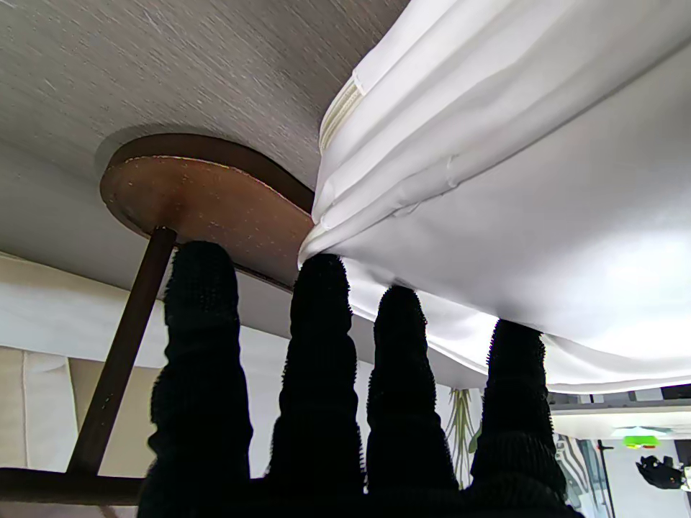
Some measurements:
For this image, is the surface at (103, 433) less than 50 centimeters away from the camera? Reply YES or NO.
YES

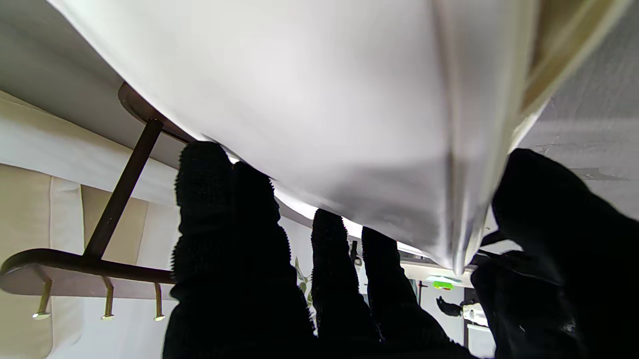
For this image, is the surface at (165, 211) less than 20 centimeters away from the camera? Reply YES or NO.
NO

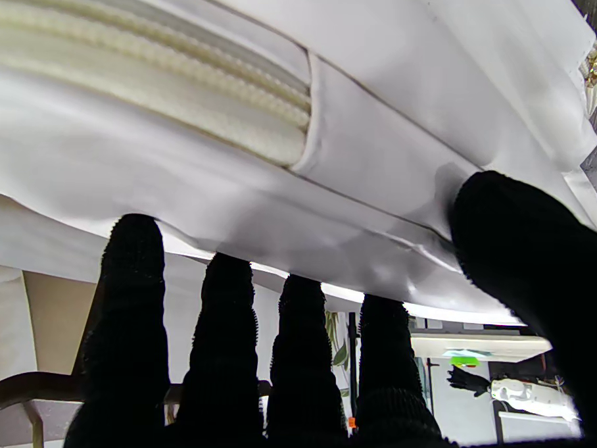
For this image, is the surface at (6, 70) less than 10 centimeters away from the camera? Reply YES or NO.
YES

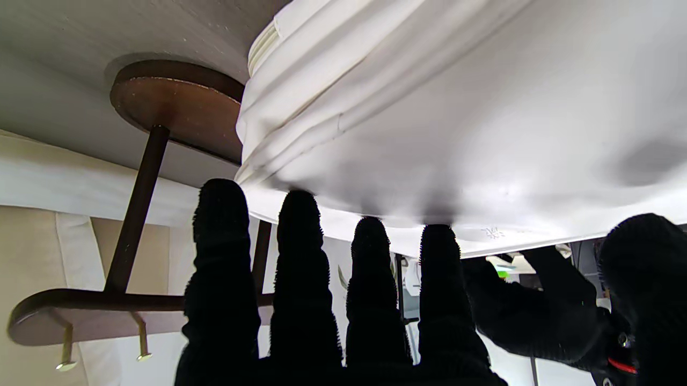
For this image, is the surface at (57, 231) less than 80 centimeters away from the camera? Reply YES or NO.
YES

